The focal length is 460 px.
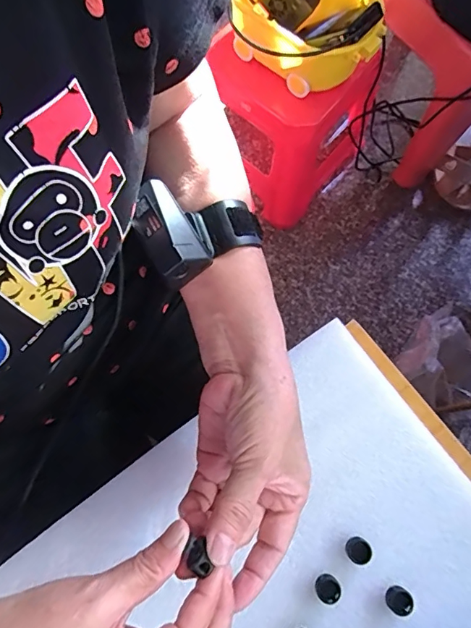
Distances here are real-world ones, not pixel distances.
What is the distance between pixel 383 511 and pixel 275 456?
0.477 ft

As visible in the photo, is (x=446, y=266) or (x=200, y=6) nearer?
(x=200, y=6)

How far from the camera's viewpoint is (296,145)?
30.72 inches

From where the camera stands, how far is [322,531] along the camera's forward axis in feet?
1.170

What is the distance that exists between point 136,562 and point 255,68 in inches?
31.22

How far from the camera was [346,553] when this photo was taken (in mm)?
351

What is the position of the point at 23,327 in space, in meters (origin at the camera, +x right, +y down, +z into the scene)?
(-0.120, 0.007, 0.256)

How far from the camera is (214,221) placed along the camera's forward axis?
316 mm

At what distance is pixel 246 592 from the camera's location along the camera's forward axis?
0.919ft

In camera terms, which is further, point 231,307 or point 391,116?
point 391,116

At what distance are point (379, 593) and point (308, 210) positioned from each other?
0.821 meters

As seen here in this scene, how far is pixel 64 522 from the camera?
35.5cm

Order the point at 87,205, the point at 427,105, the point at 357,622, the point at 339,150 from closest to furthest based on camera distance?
the point at 87,205
the point at 357,622
the point at 427,105
the point at 339,150

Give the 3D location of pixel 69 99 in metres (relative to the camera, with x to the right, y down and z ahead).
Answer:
(-0.074, -0.095, 0.198)

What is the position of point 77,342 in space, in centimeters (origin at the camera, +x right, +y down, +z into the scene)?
(-12.5, 2.2, 35.9)

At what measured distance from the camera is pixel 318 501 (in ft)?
1.191

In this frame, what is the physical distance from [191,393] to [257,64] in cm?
62.4

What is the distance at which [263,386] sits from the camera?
0.282 m

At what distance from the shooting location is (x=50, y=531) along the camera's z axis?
352 mm

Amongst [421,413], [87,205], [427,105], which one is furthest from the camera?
[427,105]

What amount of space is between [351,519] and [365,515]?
0.035ft

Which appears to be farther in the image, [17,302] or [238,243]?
[238,243]

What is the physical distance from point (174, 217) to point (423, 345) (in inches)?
25.72
